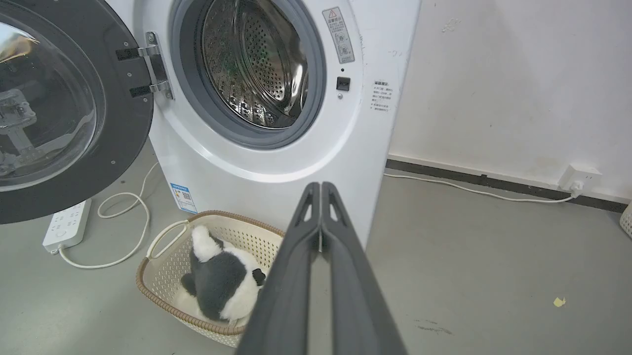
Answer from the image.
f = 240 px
Query: The washing machine door at (x=123, y=108) is how far from the camera?
Result: 48.3 centimeters
Query: The point at (x=451, y=287) is how far from the camera?
Result: 61.5 centimeters
Query: The point at (x=552, y=305) is how far from the camera?
Result: 56.3 centimeters
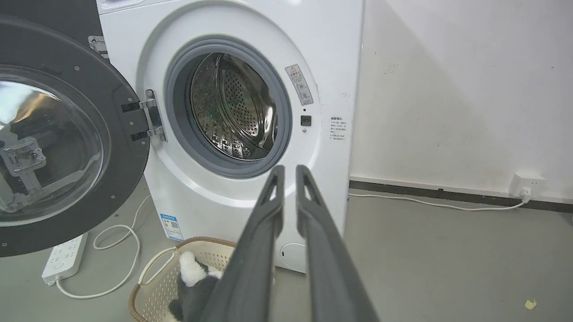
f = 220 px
Query: The door at (x=58, y=143) is how far from the camera?
Result: 40.1 centimeters
Query: The power strip at (x=65, y=256) is how far from the camera?
Result: 71.1 centimeters
Query: The point at (x=380, y=67) is how far from the camera?
Result: 81.8 centimeters
